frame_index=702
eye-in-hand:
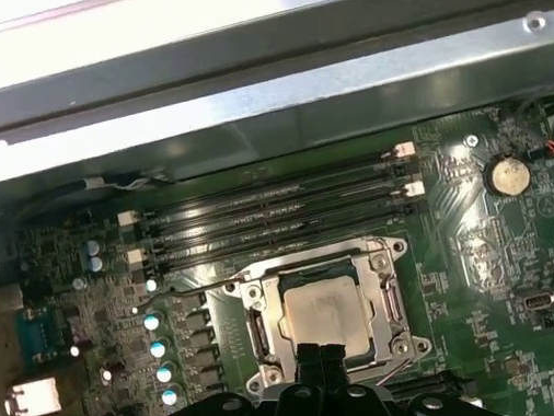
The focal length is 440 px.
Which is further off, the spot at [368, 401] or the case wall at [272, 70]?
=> The spot at [368, 401].
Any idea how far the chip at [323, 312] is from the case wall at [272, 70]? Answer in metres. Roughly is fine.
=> About 0.16 m.
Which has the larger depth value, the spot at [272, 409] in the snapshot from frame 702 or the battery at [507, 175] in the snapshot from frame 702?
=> The battery at [507, 175] in the snapshot from frame 702.
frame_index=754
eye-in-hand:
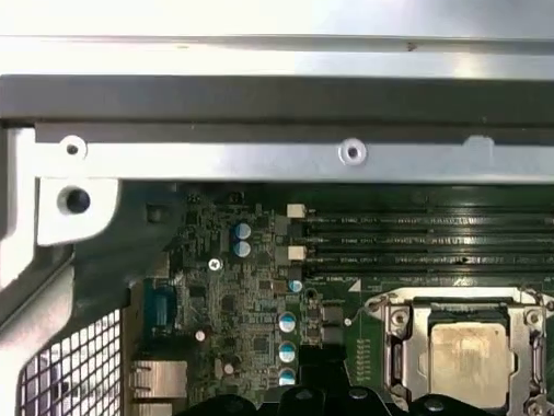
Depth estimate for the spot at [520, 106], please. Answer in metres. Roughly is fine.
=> About 0.07 m.
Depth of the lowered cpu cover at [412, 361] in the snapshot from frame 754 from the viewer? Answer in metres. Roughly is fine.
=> About 0.22 m.
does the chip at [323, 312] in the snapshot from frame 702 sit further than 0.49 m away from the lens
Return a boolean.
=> False
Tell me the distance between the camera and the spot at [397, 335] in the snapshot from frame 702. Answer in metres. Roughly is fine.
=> About 0.23 m.
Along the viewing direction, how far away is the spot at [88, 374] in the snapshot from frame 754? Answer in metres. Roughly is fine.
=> About 0.16 m.
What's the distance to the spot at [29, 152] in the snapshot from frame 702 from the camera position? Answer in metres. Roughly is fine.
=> About 0.09 m.
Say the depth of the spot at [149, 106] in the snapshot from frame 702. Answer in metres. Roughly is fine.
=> About 0.09 m.
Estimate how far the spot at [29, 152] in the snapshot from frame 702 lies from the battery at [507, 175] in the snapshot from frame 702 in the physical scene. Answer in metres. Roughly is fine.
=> About 0.22 m.
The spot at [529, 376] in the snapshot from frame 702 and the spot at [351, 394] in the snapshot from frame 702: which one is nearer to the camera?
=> The spot at [351, 394] in the snapshot from frame 702.
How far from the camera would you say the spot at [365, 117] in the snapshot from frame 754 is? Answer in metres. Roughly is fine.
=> About 0.08 m.
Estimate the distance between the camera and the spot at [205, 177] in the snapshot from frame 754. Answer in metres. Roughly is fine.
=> About 0.08 m.
